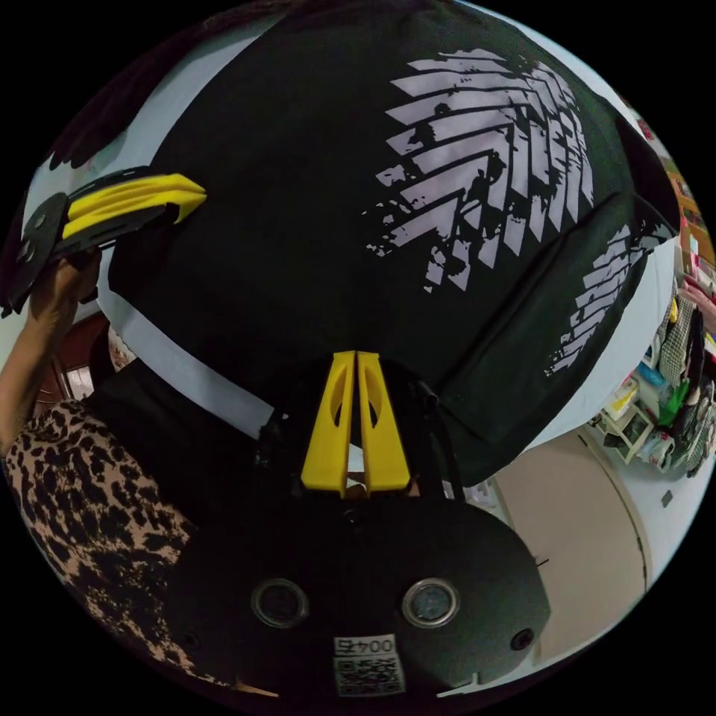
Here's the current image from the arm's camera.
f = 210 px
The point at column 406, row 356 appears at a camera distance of 0.17 m.
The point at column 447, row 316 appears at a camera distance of 0.16 m.
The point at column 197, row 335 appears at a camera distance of 0.17 m.
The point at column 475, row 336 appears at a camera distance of 0.16 m.
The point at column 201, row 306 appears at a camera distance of 0.15 m.
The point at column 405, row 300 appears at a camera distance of 0.15 m.
